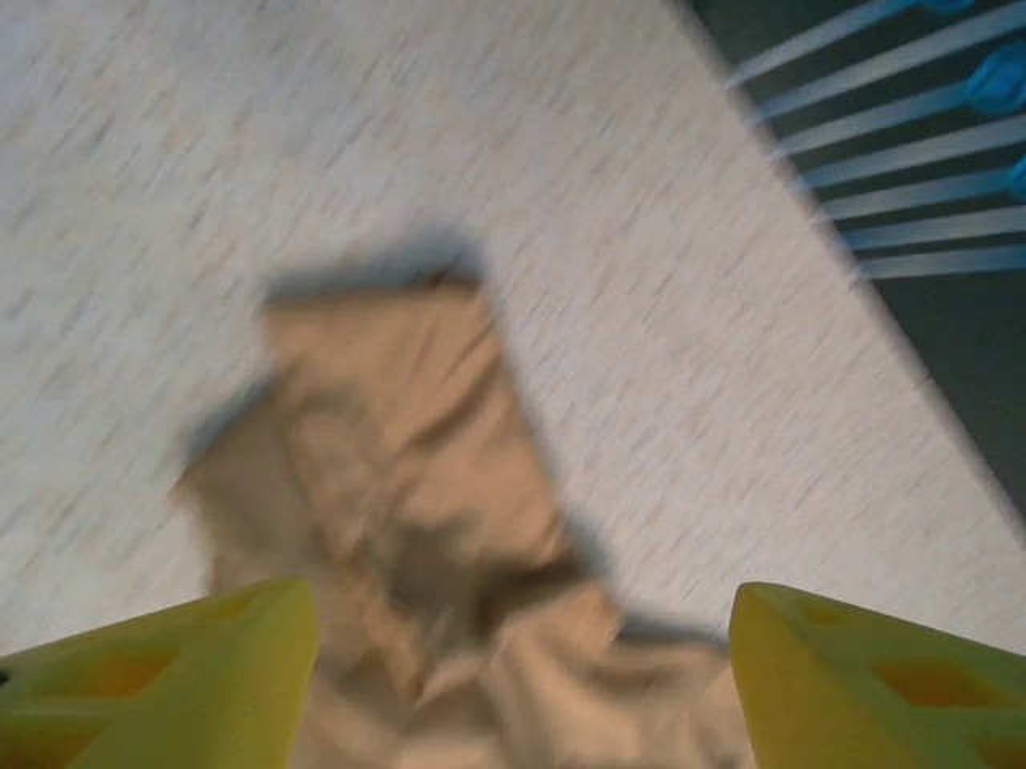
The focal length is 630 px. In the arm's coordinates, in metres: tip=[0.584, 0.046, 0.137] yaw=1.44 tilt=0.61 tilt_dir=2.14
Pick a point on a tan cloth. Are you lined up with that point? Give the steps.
Tan cloth: pixel (382, 476)
Where the gripper would land if it went straight down: (347, 461)
Error right in the picture ≈ 0.010 m
Error up in the picture ≈ -0.006 m
Picture right, in the arm's axes = (cos(yaw), sin(yaw)) = (cos(1.44), sin(1.44)) = (0.130, 0.991)
Picture up, in the arm's axes = (-sin(yaw), cos(yaw)) = (-0.991, 0.130)
Move = error right · picture right + error up · picture up = 0.010 · (0.130, 0.991) + (-0.006) · (-0.991, 0.130) = (0.007, 0.009) m
New position = tip + move = (0.584, 0.046) + (0.007, 0.009) = (0.591, 0.055) m
Length of the move = √(0.007² + 0.009²) = 0.011 m
Lined up (within 0.02 m)? 0.011 < 0.02, so yes
